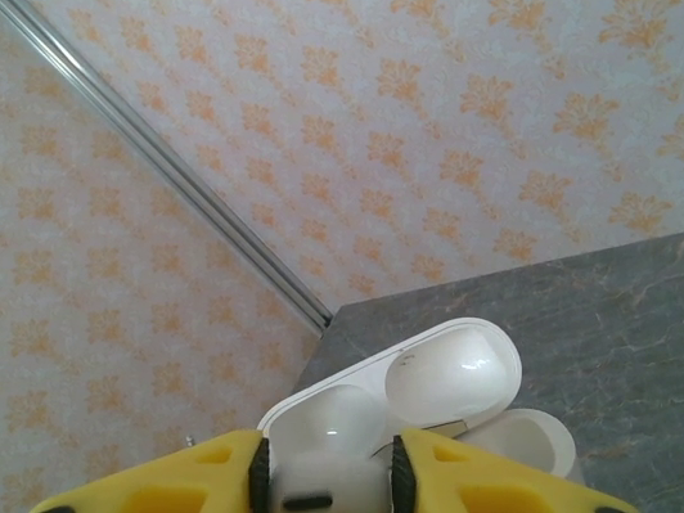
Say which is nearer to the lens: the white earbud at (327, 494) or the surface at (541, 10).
The white earbud at (327, 494)
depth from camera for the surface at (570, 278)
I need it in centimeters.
57.3 cm
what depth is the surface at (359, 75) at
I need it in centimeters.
56.2 cm
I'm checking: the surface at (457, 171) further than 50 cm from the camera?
Yes
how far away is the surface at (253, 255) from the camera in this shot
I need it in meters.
0.880 m
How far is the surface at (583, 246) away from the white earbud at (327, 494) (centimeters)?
57.7 cm
